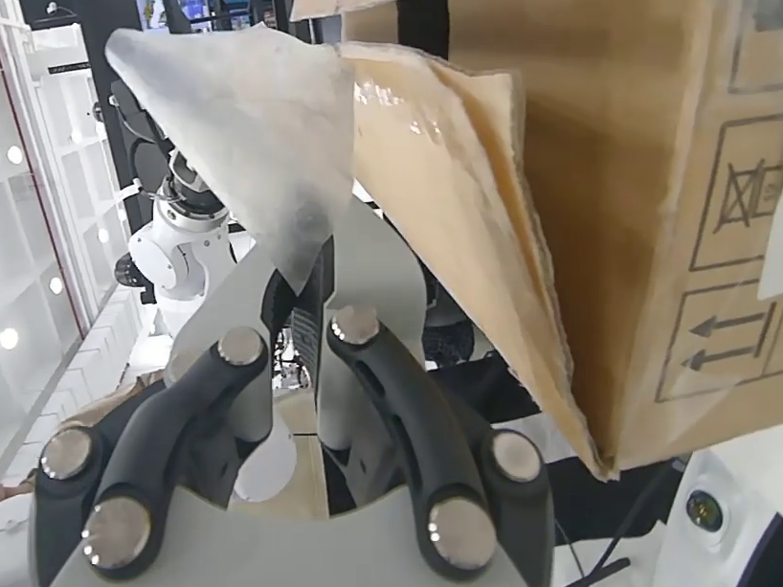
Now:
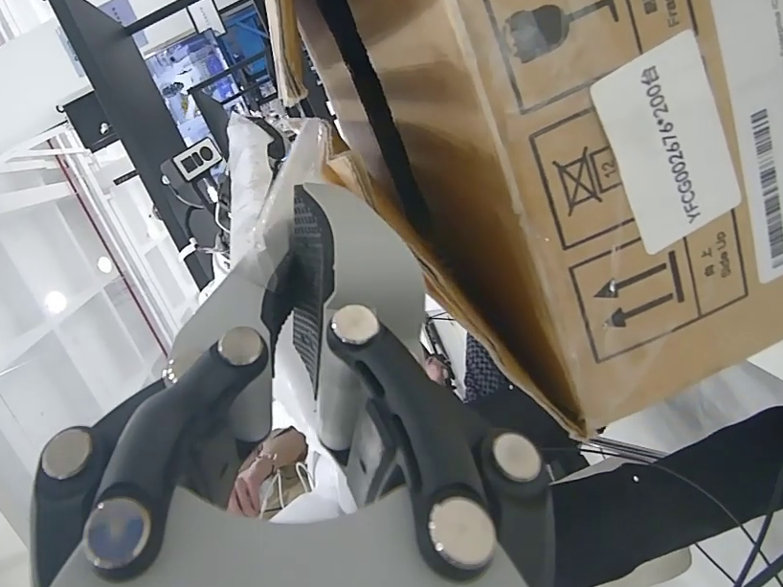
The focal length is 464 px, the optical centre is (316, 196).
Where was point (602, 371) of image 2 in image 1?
[657, 412]
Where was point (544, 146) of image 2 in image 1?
[729, 142]
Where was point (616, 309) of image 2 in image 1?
[700, 350]
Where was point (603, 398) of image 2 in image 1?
[647, 440]
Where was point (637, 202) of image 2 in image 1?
[772, 239]
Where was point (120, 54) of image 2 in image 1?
out of view
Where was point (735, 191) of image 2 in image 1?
out of view
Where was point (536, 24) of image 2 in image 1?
out of view
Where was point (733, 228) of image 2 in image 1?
out of view
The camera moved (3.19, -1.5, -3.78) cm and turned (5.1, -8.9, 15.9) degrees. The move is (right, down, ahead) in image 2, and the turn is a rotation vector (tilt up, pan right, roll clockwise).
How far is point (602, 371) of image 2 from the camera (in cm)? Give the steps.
In image 1: (657, 412)
Lens distortion: too large to triangulate
Estimated depth ≈ 13.1 cm
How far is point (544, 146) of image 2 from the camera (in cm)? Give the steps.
In image 1: (729, 142)
Lens distortion: too large to triangulate
Estimated depth ≈ 11.3 cm
